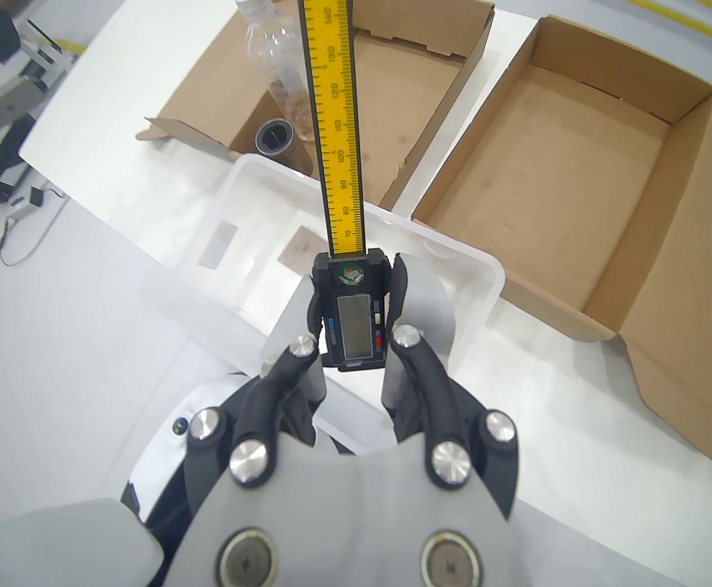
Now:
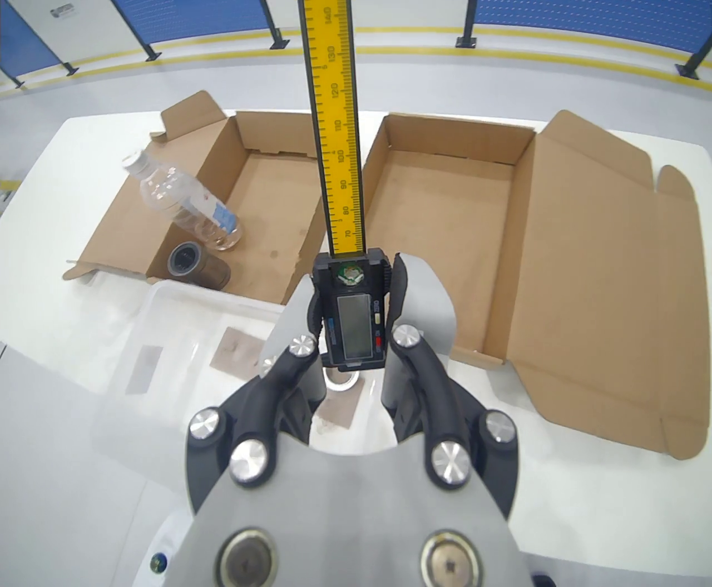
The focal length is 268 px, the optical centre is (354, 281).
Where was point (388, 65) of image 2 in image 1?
out of view
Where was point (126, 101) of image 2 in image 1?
out of view
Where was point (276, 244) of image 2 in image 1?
[369, 148]
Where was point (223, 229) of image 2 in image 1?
hidden
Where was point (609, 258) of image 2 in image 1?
out of view
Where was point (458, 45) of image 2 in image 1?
out of view
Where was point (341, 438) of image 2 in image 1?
hidden
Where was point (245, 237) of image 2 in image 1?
hidden
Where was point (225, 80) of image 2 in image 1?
out of view
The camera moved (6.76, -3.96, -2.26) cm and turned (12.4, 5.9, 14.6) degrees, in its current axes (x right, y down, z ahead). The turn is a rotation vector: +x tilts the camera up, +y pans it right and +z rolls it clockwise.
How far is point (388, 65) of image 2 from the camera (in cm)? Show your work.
In image 1: out of view, so can't triangulate
Estimated depth: about 175.7 cm
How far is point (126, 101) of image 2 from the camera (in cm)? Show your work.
In image 1: out of view, so can't triangulate
Estimated depth: about 222.8 cm
